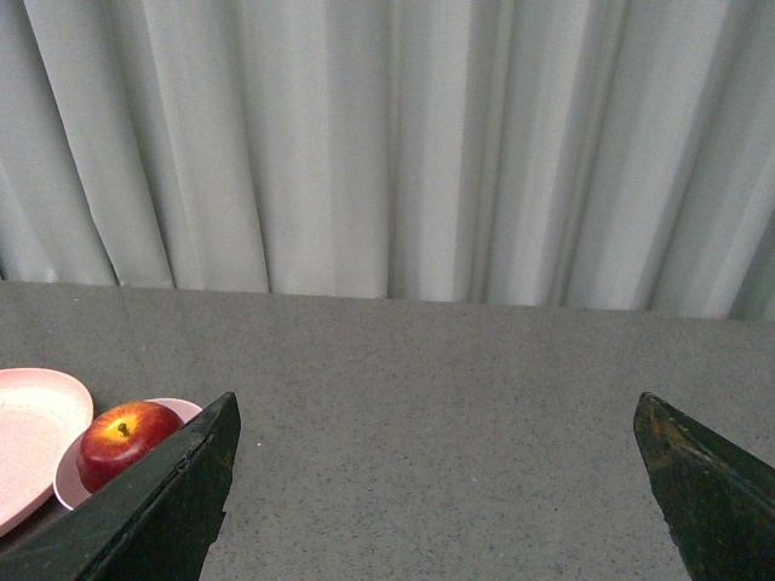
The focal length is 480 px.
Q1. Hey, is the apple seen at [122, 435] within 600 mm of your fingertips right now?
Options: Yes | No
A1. Yes

